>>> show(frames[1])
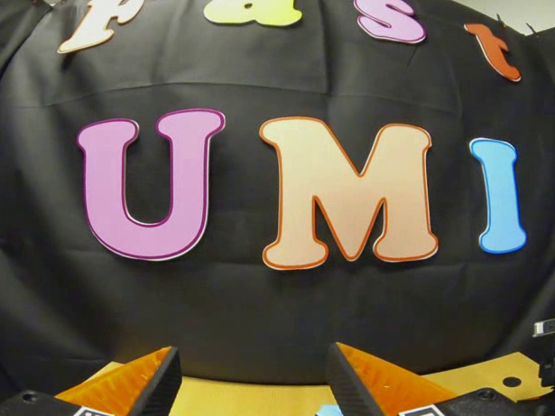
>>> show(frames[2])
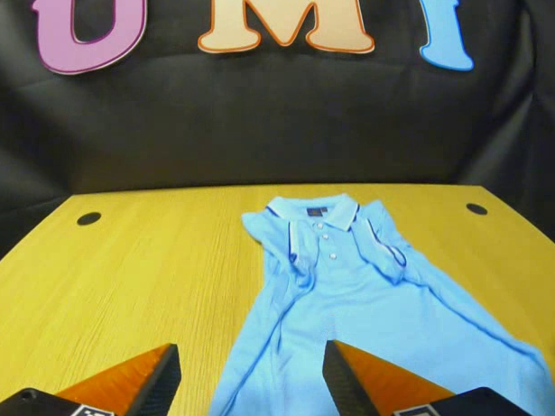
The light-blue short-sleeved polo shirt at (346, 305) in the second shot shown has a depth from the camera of 294 mm.
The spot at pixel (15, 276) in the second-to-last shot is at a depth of 453 mm.
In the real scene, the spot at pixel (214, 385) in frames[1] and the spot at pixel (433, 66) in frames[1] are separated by 972 mm, point to point.
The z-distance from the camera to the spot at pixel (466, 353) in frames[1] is 474 mm.
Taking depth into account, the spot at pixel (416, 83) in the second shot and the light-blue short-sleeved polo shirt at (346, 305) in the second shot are 514 mm apart.
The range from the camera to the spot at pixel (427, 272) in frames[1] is 488 mm.
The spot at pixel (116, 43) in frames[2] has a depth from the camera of 405 mm.
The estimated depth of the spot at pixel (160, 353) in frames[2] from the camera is 115 mm.
